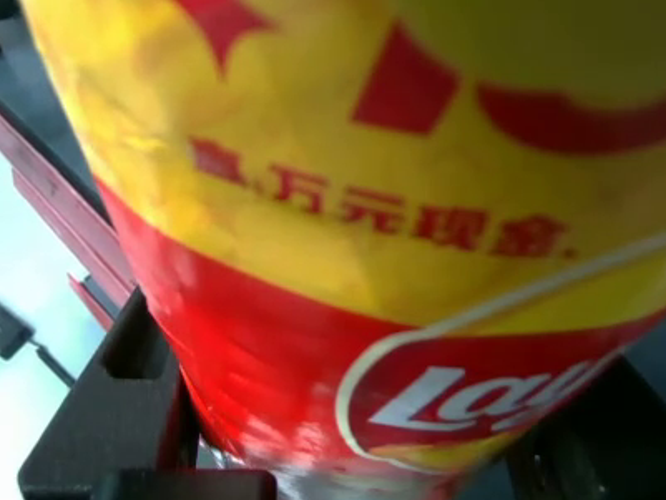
**Please report the distance between the lens and the spot at <78, 356>. Measure in feet.**
about 4.4 feet

**I'm wondering how far the spot at <78, 356> is from the spot at <24, 422>. Measure in feet.**
about 0.6 feet

**distance camera the spot at <45, 333>
Measure in feet.**
about 4.5 feet

**What distance separates the spot at <24, 422> from the camera? Measure in feet.**
about 4.2 feet

**In the actual world, the spot at <45, 333> is how far from the spot at <29, 138>? Measure in feet.**
about 3.6 feet

**What distance separates the spot at <55, 256> from the camera? Measure in feet.**
about 4.9 feet

